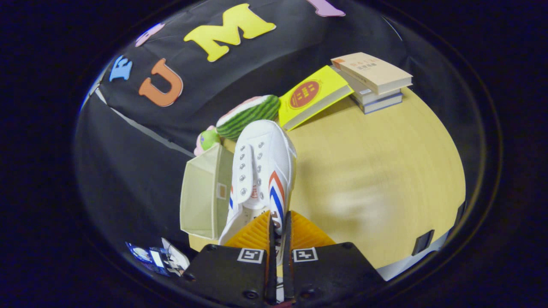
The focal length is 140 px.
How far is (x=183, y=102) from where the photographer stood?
36.2 centimetres

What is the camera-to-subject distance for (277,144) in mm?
158

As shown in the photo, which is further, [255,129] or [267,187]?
[255,129]

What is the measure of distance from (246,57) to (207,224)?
508 mm

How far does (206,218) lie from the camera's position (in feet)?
0.783

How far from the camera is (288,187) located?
13.1 centimetres

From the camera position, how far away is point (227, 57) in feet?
0.946

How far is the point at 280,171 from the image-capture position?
13.7 cm

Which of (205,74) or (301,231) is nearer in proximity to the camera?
(301,231)

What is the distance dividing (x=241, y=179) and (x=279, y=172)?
44 millimetres

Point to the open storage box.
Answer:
[200, 192]

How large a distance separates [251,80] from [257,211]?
401 millimetres

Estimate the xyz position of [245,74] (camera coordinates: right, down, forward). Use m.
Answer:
(-0.098, -0.281, 0.337)

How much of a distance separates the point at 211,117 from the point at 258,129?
0.340 meters

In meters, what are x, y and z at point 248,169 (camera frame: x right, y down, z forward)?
(-0.033, 0.018, 0.149)

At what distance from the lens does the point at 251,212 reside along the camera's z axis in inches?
5.22

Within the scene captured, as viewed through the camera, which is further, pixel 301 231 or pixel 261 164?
pixel 261 164

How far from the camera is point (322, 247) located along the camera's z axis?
0.059 metres
